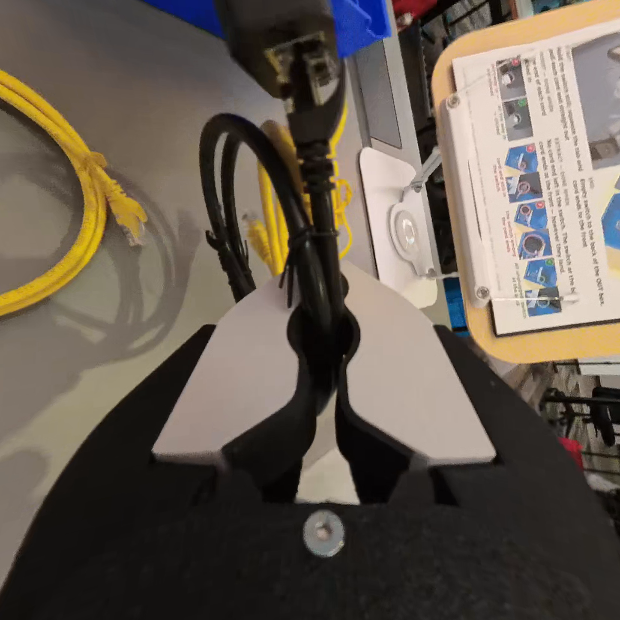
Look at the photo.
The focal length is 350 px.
**Question:** Can you tell how far the point at [193, 142] is from the camera? Report lengths in metres.
**Answer:** 0.268 m

**Question:** Is the point at [333, 126] farther from the camera than the point at [273, 196], or is it the other way around?
**Answer:** the point at [273, 196]

**Question:** i need the depth for the point at [442, 0]
Report lengths in metres.
**Answer:** 2.268 m

**Question:** For the log: distance between the point at [273, 196] and the point at [193, 142]? Report lengths in metres.
**Answer:** 0.160 m

**Question:** Report the point-to-point distance between the point at [155, 153] and the point at [442, 0]. Report lengths in metres.
**Answer:** 3.075 m

**Question:** depth check: the point at [155, 153] beyond the point at [270, 586]?
**Answer:** yes

**Question:** Distance from the point at [539, 336] to the point at [270, 586]? Report lengths in metres.
**Answer:** 0.369 m

**Question:** Range to the point at [539, 336]? Report lengths in metres.
**Answer:** 0.332 m

